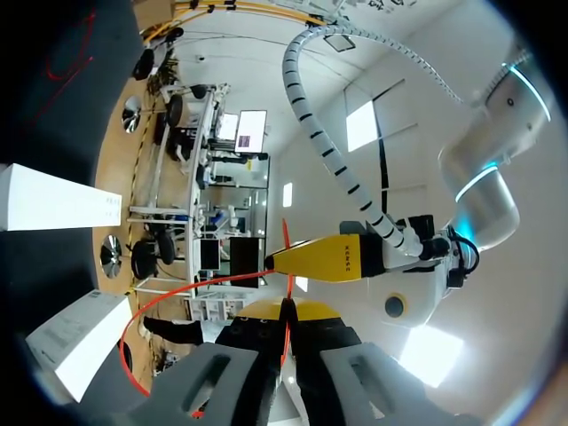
Seen from the camera, of pixel x=275, y=73 and pixel x=184, y=169 the further one is pixel x=184, y=169.
Measured from the camera, pixel x=248, y=240 is 7.0 feet away.
Checking pixel x=417, y=141 against pixel x=304, y=282, the farther from the camera turns out to be pixel x=304, y=282.
The image puts pixel x=272, y=122 at a depth of 12.7 feet.
Between pixel x=248, y=240 and pixel x=417, y=141, the distance is 6.9 feet.
Pixel x=167, y=305 sits 7.9 feet from the camera.
